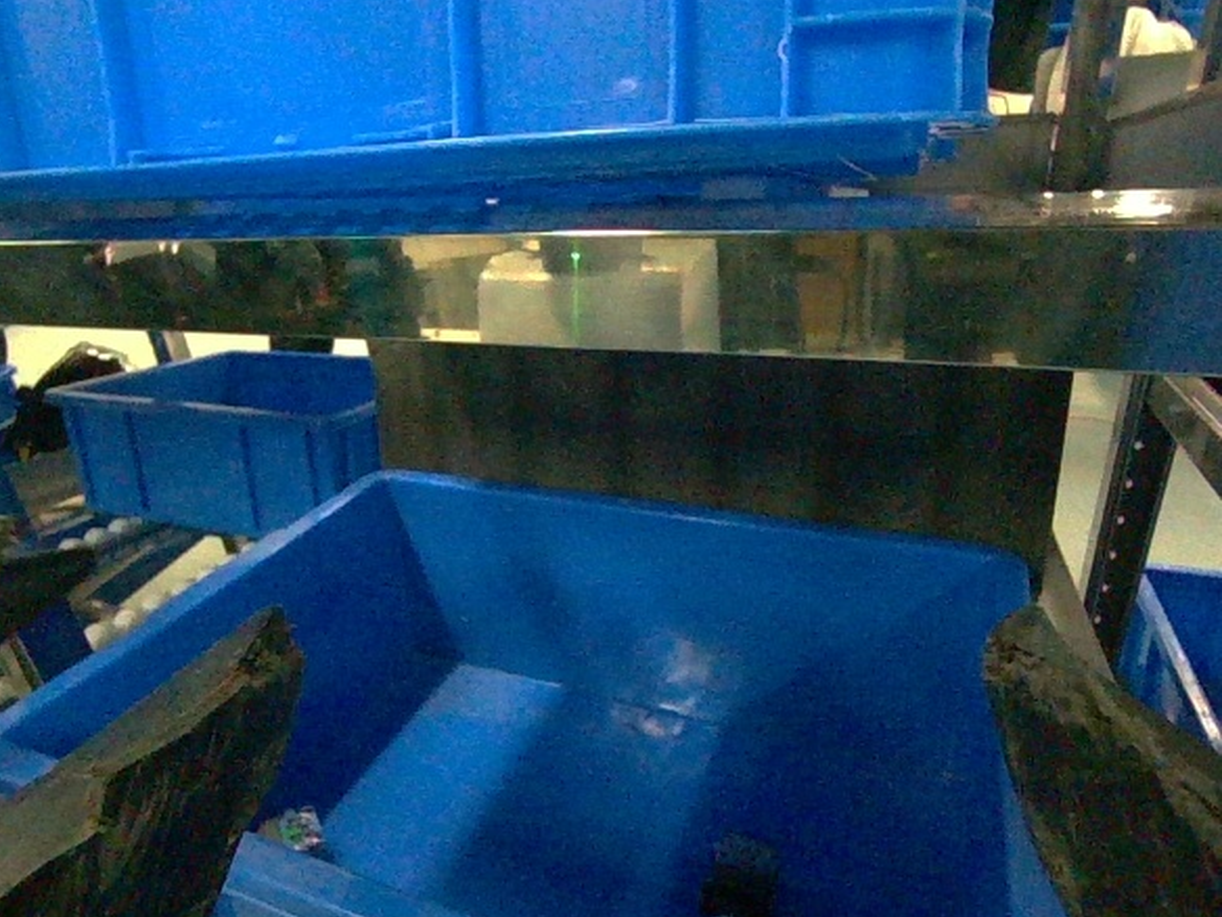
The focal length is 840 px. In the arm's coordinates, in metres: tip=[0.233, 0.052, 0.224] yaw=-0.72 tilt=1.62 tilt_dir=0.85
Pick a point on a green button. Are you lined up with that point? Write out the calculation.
Green button: pixel (737, 876)
Spot straight below the gripper: below the picture
Offset right in the picture ≈ 0.033 m
Offset up in the picture ≈ 0.218 m
Picture right, in the arm's axes = (cos(yaw), sin(yaw)) = (cos(-0.72), sin(-0.72)) = (0.752, -0.659)
Picture up, in the arm's axes = (-sin(yaw), cos(yaw)) = (0.659, 0.752)
Move = offset right × picture right + offset up × picture up = 0.033 × (0.752, -0.659) + 0.218 × (0.659, 0.752) = (0.168, 0.142) m
New position = tip + move = (0.233, 0.052) + (0.168, 0.142) = (0.401, 0.194) m
Length of the move = √(0.168² + 0.142²) = 0.220 m
Lined up (within 0.02 m)? 0.220 ≥ 0.02, so no
